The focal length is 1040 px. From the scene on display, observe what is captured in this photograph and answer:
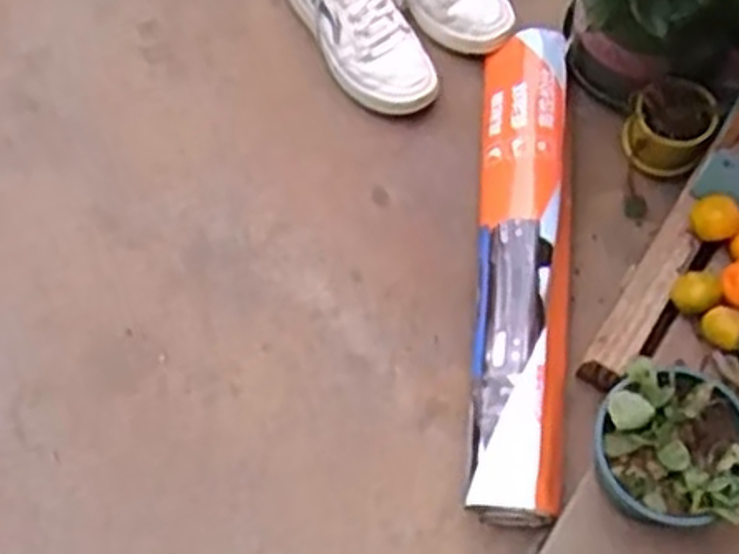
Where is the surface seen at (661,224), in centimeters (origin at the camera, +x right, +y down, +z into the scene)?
(31.9, -5.7, 115.2)

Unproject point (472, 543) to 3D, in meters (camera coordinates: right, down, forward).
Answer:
(0.108, 0.281, 1.097)

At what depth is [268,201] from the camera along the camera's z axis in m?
1.24

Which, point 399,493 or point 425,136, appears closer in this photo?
point 399,493

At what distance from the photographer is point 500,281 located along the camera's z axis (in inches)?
44.95

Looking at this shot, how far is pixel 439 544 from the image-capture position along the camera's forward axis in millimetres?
1098

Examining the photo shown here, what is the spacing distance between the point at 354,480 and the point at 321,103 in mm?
466

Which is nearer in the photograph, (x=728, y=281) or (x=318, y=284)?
(x=728, y=281)

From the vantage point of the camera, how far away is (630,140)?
4.059ft

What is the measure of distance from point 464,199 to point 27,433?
0.56 meters

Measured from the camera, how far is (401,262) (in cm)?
121.4

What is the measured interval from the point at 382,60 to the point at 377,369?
0.37 metres

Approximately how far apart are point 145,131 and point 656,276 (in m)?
0.62

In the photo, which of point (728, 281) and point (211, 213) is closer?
point (728, 281)

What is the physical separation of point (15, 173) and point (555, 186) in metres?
0.64

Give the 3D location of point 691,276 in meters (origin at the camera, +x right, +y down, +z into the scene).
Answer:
(0.337, -0.001, 1.106)

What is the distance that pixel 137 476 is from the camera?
1.12 meters

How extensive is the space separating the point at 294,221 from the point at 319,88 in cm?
18.0

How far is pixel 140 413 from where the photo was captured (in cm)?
115.0

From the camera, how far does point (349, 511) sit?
110.6 centimetres

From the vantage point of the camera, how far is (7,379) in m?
1.17
